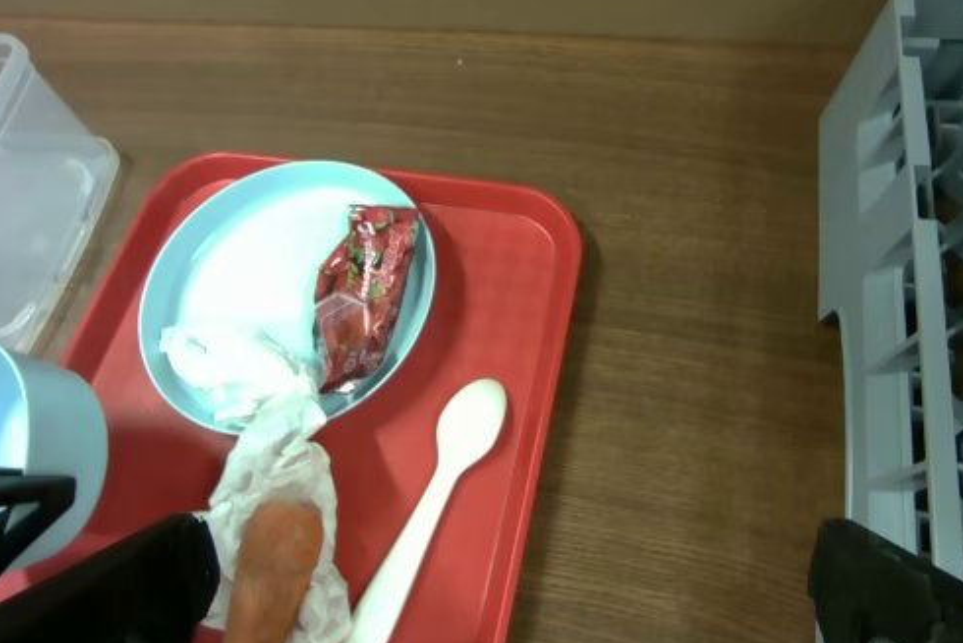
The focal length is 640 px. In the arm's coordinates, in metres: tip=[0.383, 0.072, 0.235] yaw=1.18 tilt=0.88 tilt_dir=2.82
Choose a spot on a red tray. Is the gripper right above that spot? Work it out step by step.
Red tray: at (504, 229)
Where the gripper would land: (549, 599)
Gap right in the image ≈ -0.023 m
Gap up in the image ≈ 0.213 m
Image right, in the arm's axes = (cos(yaw), sin(yaw)) = (cos(1.18), sin(1.18)) = (0.381, 0.925)
Image up, in the arm's axes = (-sin(yaw), cos(yaw)) = (-0.925, 0.381)
Move = gap right · image right + gap up · image up = -0.023 · (0.381, 0.925) + 0.213 · (-0.925, 0.381) = (-0.206, 0.060) m
Goal = tip + move = (0.383, 0.072) + (-0.206, 0.060) = (0.177, 0.132) m
Length of the move = √((-0.206)² + 0.060²) = 0.215 m
Lined up (within 0.02 m)? 0.215 ≥ 0.02, so no
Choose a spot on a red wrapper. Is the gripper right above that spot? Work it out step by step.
Red wrapper: at (360, 288)
Where the gripper would land: (549, 599)
Gap right in the image ≈ -0.107 m
Gap up in the image ≈ 0.168 m
Image right, in the arm's axes = (cos(yaw), sin(yaw)) = (cos(1.18), sin(1.18)) = (0.381, 0.925)
Image up, in the arm's axes = (-sin(yaw), cos(yaw)) = (-0.925, 0.381)
Move = gap right · image right + gap up · image up = -0.107 · (0.381, 0.925) + 0.168 · (-0.925, 0.381) = (-0.196, -0.035) m
Goal = tip + move = (0.383, 0.072) + (-0.196, -0.035) = (0.187, 0.037) m
Length of the move = √((-0.196)² + (-0.035)²) = 0.199 m
Lined up (within 0.02 m)? 0.199 ≥ 0.02, so no
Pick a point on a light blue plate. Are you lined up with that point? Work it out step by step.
Light blue plate: at (232, 274)
Where the gripper would land: (549, 599)
Gap right in the image ≈ -0.199 m
Gap up in the image ≈ 0.191 m
Image right, in the arm's axes = (cos(yaw), sin(yaw)) = (cos(1.18), sin(1.18)) = (0.381, 0.925)
Image up, in the arm's axes = (-sin(yaw), cos(yaw)) = (-0.925, 0.381)
Move = gap right · image right + gap up · image up = -0.199 · (0.381, 0.925) + 0.191 · (-0.925, 0.381) = (-0.252, -0.111) m
Goal = tip + move = (0.383, 0.072) + (-0.252, -0.111) = (0.131, -0.039) m
Length of the move = √((-0.252)² + (-0.111)²) = 0.275 m
Lined up (within 0.02 m)? 0.275 ≥ 0.02, so no
